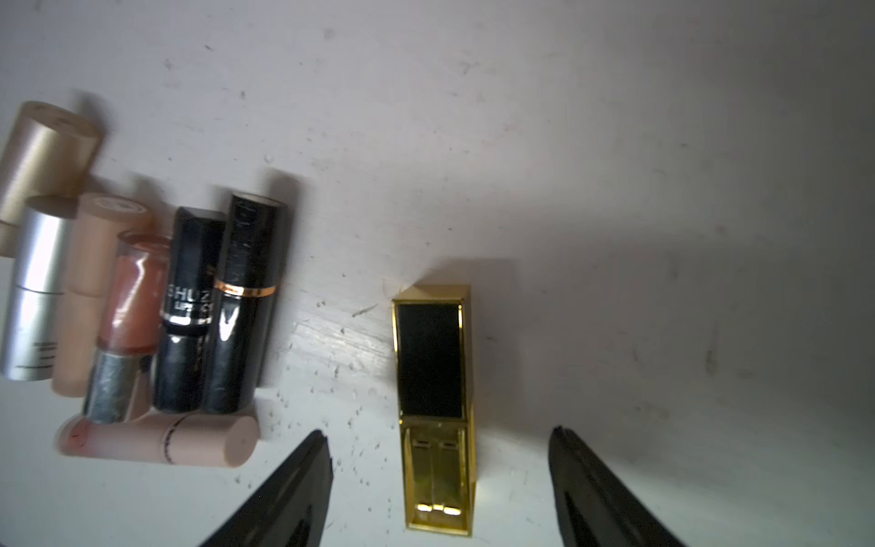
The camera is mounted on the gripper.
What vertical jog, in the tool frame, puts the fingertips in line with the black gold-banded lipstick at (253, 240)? up 1.9 in
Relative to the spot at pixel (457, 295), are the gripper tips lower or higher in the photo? lower
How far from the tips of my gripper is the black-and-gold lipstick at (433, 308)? 1.6 in
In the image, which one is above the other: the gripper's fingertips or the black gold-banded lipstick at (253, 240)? the black gold-banded lipstick at (253, 240)
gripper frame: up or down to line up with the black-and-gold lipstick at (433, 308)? up
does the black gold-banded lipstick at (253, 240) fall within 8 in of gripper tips yes
